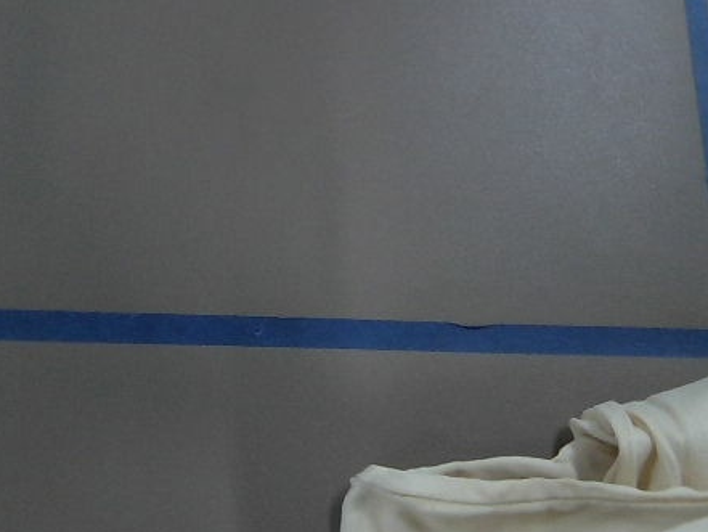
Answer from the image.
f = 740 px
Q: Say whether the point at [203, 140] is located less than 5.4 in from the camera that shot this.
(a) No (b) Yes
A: a
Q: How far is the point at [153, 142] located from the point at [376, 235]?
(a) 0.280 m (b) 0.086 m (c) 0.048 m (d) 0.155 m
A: b
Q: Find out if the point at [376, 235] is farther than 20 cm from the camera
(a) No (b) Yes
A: b
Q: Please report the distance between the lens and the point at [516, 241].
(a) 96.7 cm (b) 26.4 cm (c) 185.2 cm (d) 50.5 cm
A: b
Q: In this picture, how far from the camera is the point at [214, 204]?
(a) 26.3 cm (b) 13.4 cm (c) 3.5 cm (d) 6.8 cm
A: a
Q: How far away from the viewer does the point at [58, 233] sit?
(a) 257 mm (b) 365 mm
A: a
